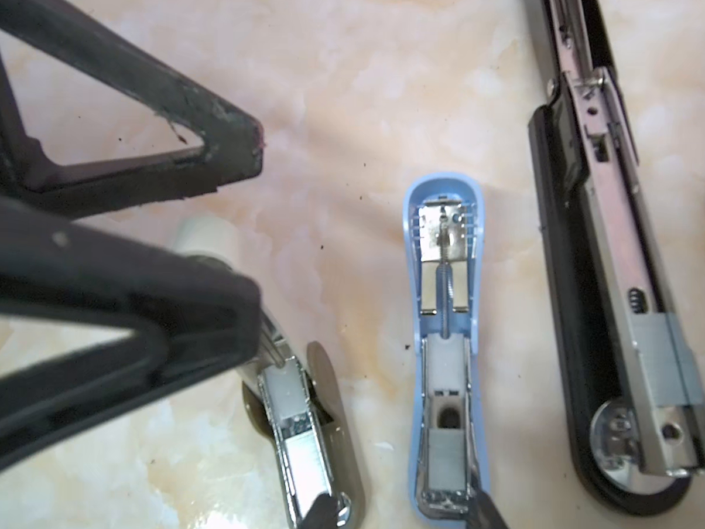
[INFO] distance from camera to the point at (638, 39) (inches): 7
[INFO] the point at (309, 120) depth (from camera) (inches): 8
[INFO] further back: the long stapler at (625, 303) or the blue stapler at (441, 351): blue stapler
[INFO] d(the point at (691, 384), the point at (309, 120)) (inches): 7
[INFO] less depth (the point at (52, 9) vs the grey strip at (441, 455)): point at (52, 9)
